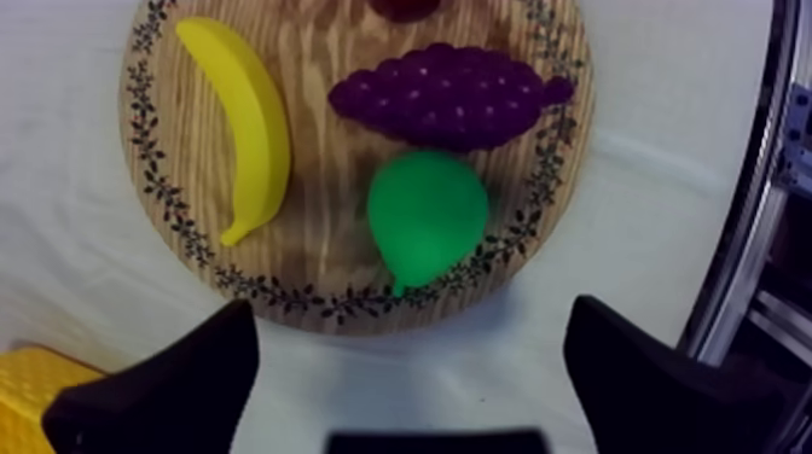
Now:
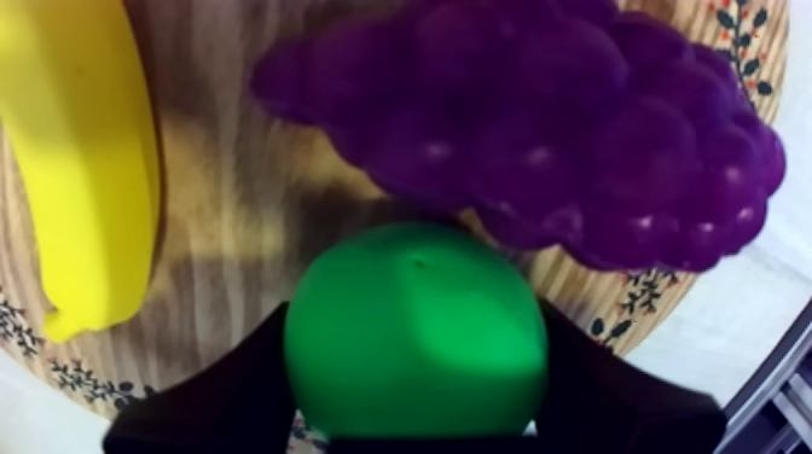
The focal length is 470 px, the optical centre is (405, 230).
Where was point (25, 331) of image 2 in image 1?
[204, 249]
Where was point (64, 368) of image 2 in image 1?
[224, 272]
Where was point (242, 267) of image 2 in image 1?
[329, 194]
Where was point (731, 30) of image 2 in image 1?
[544, 41]
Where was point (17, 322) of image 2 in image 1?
[201, 241]
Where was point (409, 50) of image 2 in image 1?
[375, 77]
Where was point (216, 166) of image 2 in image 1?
[316, 146]
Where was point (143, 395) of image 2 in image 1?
[270, 282]
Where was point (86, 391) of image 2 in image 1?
[235, 287]
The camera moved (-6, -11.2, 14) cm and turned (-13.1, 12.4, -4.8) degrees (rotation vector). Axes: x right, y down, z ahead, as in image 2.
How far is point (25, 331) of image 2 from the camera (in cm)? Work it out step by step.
In image 1: (204, 249)
Lens distortion: too large to triangulate
Estimated depth: about 13.6 cm
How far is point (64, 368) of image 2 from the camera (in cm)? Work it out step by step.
In image 1: (224, 272)
Lens distortion: too large to triangulate
Estimated depth: about 14.7 cm
